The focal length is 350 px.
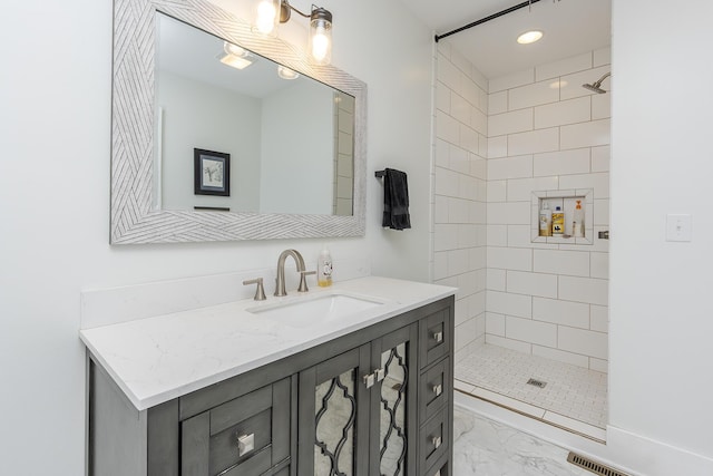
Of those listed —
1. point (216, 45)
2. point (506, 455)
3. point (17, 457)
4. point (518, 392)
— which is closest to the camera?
point (17, 457)

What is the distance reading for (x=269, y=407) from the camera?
2.50ft

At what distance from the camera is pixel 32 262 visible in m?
0.85

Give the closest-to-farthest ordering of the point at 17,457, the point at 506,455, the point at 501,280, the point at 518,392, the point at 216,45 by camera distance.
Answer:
the point at 17,457 < the point at 216,45 < the point at 506,455 < the point at 518,392 < the point at 501,280

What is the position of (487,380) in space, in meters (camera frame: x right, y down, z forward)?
(0.91, 0.99, 2.40)

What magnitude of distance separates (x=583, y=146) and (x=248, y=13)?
2505 millimetres

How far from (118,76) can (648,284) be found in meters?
2.15

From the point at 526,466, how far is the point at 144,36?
2.26m

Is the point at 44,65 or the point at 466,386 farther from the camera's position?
the point at 466,386

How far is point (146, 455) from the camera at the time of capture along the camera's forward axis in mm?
594

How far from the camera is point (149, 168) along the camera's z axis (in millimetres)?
1030

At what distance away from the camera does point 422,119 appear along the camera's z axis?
223 centimetres

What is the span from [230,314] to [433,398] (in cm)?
84

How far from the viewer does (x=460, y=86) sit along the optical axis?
2.66 m

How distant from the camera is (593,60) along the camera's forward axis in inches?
102

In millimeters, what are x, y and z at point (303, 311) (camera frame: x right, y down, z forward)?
(-202, 280, 1321)

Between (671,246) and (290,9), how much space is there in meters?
1.86

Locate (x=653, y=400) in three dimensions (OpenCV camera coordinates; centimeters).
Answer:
(133, 73, 155)

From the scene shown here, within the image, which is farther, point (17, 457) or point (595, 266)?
point (595, 266)

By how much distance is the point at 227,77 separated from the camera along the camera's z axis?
1.24m

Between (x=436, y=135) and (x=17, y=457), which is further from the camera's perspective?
(x=436, y=135)

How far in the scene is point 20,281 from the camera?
833 mm

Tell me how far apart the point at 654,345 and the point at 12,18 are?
246cm
